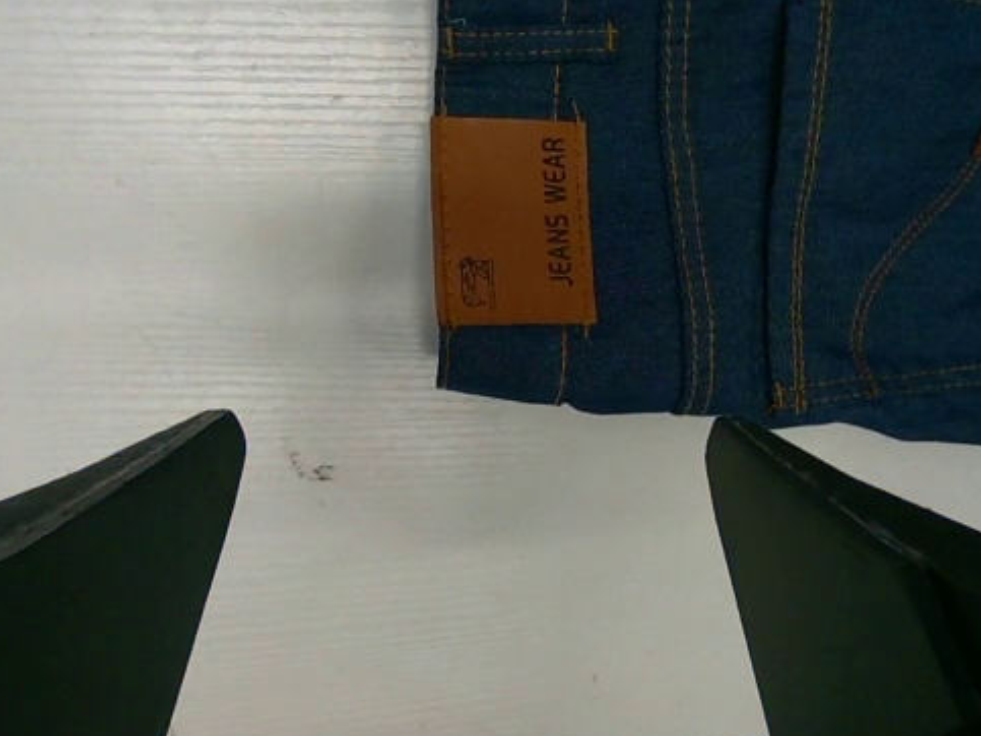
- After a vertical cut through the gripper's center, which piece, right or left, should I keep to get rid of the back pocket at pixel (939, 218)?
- Left
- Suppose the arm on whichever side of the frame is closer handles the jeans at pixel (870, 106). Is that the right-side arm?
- Yes
